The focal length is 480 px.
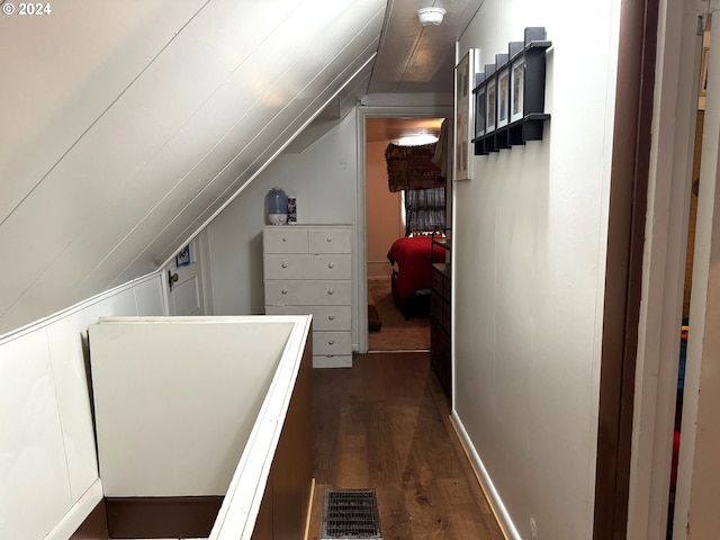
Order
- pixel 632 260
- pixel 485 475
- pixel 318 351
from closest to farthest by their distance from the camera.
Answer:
pixel 632 260
pixel 485 475
pixel 318 351

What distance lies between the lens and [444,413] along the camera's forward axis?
2846 mm

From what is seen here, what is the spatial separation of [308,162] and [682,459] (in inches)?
128

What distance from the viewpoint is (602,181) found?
1092mm

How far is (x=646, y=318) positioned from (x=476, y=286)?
116 cm

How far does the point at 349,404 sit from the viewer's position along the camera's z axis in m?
2.98

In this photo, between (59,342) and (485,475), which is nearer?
(59,342)

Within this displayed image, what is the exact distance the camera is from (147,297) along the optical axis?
2.37 meters

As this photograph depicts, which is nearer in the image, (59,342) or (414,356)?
(59,342)

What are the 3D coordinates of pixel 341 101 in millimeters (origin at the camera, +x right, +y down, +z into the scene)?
(-134, -1214, 3455)

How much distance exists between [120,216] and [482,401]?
5.36 feet

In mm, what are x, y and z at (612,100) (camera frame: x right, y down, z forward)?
(551, -369, 1044)

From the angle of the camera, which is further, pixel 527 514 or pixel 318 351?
pixel 318 351

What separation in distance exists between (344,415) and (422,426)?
463mm

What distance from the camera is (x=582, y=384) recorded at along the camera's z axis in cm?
121

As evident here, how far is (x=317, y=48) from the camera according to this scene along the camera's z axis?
150 cm

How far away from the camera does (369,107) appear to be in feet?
12.2

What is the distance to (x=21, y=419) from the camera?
139 centimetres

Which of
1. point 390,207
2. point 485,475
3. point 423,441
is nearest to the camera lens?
point 485,475

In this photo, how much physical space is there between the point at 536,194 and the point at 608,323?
1.77ft

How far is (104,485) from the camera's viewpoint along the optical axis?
1.86 meters

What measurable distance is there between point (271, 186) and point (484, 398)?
2465 millimetres

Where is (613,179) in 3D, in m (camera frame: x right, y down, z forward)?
(0.54, -0.19, 1.02)
